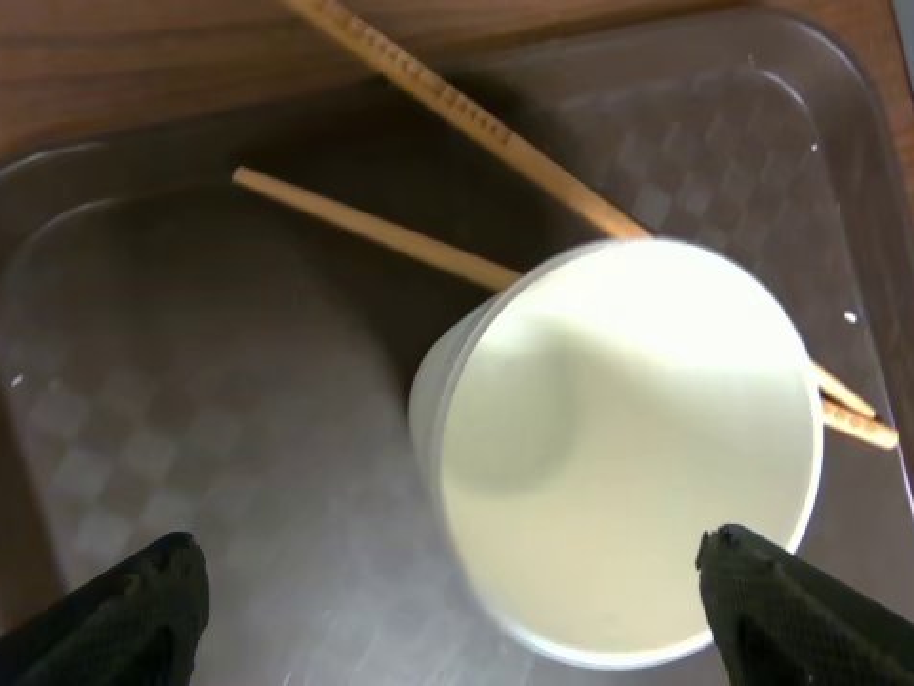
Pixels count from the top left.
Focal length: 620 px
Input: What left-right shift would put the TCP in line with the brown tray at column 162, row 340? Roughly is fine.
Output: Left: 8 cm.
Input: remaining TCP advance to the brown tray? Roughly is fine.
Output: About 8 cm.
